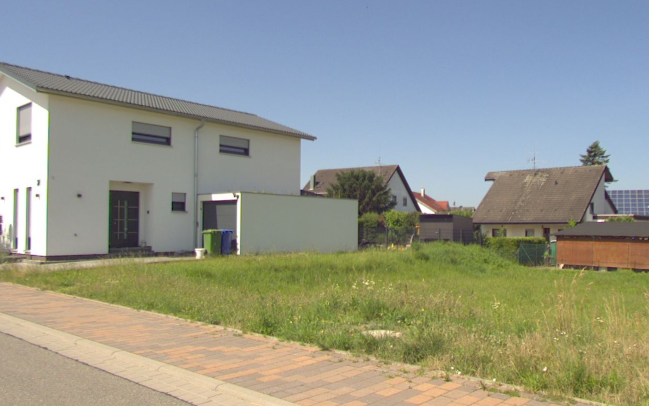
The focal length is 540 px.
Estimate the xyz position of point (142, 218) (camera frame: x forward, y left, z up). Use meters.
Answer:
(22.64, 7.33, -0.61)

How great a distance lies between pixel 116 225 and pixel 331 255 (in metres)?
9.14

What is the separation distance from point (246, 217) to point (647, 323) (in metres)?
14.2

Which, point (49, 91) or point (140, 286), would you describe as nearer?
point (140, 286)

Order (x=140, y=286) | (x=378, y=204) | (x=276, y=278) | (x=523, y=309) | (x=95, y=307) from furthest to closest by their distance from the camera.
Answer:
(x=378, y=204) → (x=276, y=278) → (x=523, y=309) → (x=140, y=286) → (x=95, y=307)

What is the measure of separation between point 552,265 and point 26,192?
30858 mm

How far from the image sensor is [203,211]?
2328cm

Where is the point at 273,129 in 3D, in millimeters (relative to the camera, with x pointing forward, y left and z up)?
(26648, 2422, 3436)

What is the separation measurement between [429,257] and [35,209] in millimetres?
17396

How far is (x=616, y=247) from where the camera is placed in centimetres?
3006

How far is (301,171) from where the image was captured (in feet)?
91.5

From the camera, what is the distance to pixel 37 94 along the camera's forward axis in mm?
18787

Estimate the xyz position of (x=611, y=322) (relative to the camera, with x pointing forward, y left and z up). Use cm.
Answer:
(1443, -793, -320)

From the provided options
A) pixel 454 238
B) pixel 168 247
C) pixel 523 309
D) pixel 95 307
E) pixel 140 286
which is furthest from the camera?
pixel 454 238

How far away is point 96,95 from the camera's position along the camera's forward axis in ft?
69.6

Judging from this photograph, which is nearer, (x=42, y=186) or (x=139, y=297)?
(x=139, y=297)

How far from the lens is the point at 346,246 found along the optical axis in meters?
25.6

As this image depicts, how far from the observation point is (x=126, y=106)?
20.7 meters

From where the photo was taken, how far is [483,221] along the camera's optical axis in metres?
56.7

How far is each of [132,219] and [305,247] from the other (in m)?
7.11

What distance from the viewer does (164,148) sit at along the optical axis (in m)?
22.5

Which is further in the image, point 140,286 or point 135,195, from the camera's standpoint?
point 135,195

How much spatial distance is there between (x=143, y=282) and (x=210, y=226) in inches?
376
